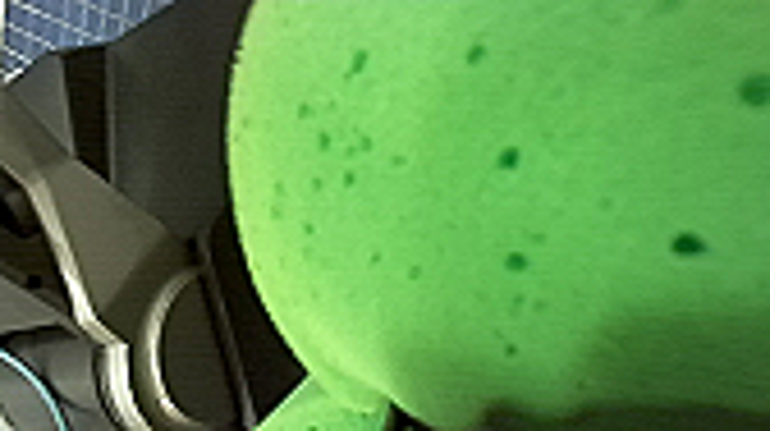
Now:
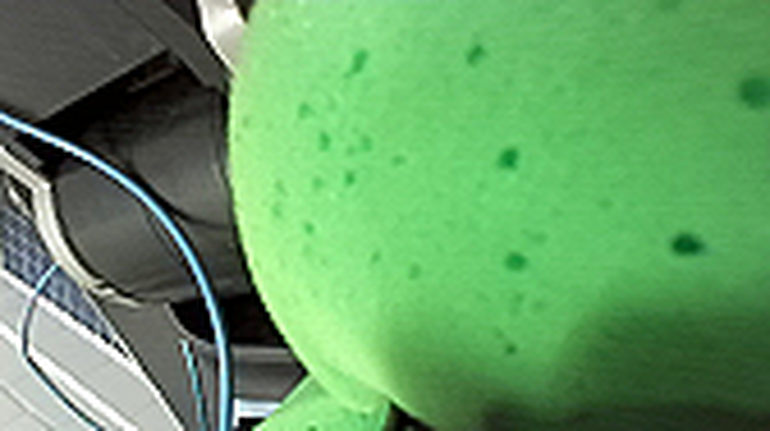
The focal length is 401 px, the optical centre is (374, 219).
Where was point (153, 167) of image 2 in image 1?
[54, 368]
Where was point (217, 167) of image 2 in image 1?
[92, 375]
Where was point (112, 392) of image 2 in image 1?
out of view
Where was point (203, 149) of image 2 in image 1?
[85, 362]
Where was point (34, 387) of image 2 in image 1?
out of view
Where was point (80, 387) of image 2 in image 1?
out of view
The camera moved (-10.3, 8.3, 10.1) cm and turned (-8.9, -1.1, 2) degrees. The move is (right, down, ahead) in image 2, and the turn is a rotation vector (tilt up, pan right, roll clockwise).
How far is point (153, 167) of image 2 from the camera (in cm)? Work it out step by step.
Same point in image 1: (54, 368)
Lens distortion: small
With the camera's turn undone = (54, 368) rotated by (8.9, 1.1, -2) degrees = (84, 309)
Disparity in y = 309 − 167 = 142 px
Pixels from centre = 309 − 219 = 90 px
Depth = (focal length × move down − pixels from centre × move ahead) ÷ disparity = (401 × 8.3 − 90 × 10.1) ÷ 142 = (3328.3 − 909) ÷ 142 = 2419.3 ÷ 142 = 17.0 cm
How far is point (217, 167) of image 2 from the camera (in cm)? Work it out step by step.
Same point in image 1: (92, 375)
Lens distortion: small
With the camera's turn undone = (92, 375) rotated by (8.9, 1.1, -2) degrees = (120, 314)
Disparity in y = 314 − 167 = 147 px
Pixels from centre = 314 − 219 = 95 px
Depth = (focal length × move down − pixels from centre × move ahead) ÷ disparity = (401 × 8.3 − 95 × 10.1) ÷ 147 = (3328.3 − 959.5) ÷ 147 = 2368.8 ÷ 147 = 16.1 cm
